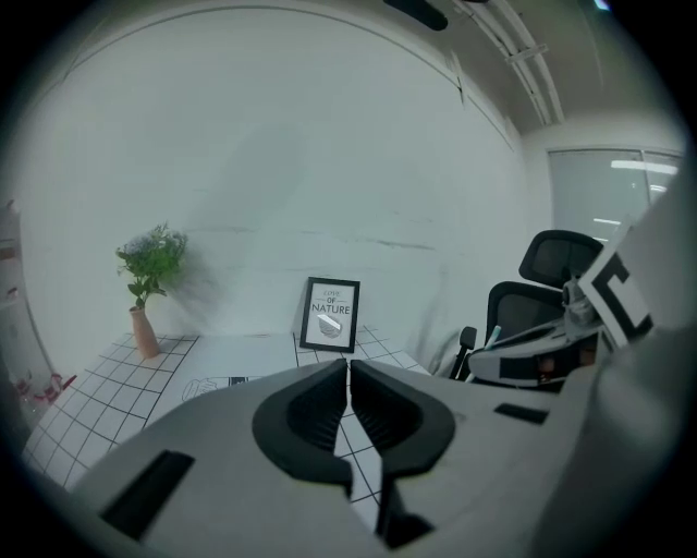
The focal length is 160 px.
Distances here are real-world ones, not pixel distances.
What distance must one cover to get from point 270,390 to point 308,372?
26 millimetres

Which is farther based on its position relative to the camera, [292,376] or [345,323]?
[345,323]

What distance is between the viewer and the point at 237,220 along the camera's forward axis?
0.39 metres

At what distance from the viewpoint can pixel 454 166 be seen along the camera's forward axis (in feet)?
2.11

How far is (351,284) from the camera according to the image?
484 mm

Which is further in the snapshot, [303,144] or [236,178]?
[303,144]

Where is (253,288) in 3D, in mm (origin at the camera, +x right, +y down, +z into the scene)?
(-277, 28, 439)

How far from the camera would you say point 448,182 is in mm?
642

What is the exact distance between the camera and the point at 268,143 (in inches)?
14.31

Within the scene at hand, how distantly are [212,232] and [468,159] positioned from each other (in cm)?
122.3

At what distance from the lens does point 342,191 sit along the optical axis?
0.48 m

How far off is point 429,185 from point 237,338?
2.987 ft

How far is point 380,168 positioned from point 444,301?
0.70 m

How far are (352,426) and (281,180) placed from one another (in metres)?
0.60

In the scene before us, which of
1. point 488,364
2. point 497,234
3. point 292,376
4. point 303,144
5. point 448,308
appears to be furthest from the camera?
point 497,234

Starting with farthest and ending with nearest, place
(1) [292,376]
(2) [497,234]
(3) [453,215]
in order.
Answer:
(2) [497,234], (3) [453,215], (1) [292,376]

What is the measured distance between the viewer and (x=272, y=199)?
40.9cm

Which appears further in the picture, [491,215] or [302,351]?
[491,215]

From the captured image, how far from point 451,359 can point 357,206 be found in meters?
1.17

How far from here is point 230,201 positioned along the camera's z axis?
1.200 feet

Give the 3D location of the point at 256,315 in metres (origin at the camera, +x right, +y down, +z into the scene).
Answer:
(-0.280, 0.112, 0.457)

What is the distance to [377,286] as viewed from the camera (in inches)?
23.52

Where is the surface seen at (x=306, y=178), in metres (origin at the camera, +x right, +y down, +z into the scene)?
(-0.123, -0.294, 0.429)
